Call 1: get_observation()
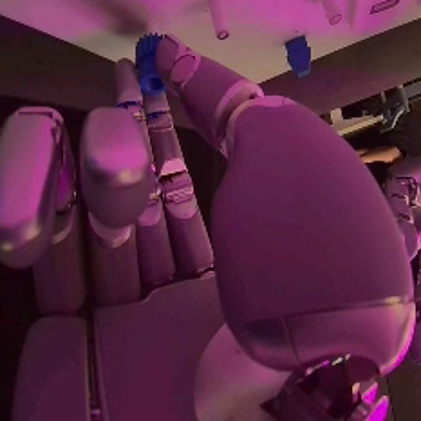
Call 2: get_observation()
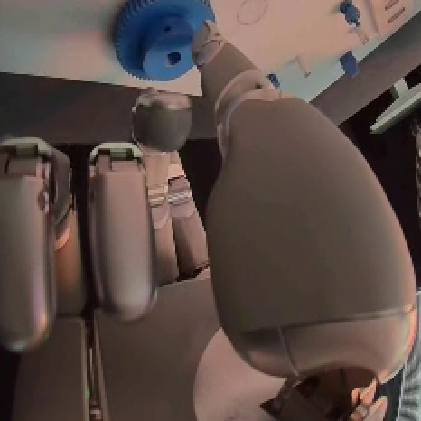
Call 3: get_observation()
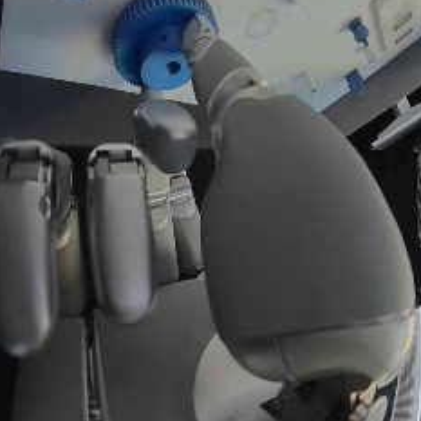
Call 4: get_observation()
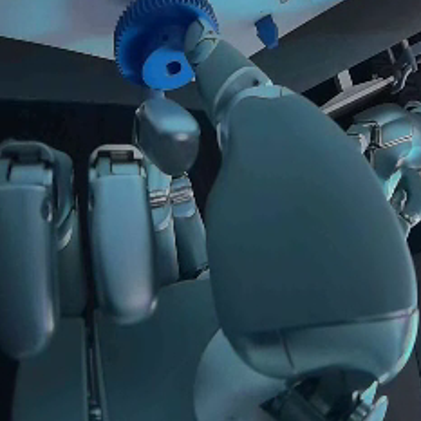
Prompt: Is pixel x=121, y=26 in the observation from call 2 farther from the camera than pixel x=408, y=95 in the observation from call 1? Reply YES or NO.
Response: NO.

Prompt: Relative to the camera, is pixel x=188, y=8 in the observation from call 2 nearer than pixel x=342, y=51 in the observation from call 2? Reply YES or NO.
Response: YES.

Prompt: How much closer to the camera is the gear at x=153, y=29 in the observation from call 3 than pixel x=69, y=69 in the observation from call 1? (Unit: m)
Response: 0.030 metres.

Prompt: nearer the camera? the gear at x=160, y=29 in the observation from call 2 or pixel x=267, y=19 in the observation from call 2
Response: The gear at x=160, y=29 in the observation from call 2.

